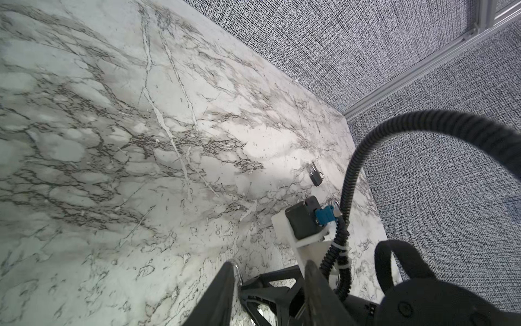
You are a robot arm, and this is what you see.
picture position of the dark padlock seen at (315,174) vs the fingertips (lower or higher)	higher
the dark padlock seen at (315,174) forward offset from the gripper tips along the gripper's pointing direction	335 millimeters
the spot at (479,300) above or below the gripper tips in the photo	below
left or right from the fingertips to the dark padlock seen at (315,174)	right
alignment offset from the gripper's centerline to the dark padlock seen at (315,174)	right 123 millimeters, then down 132 millimeters
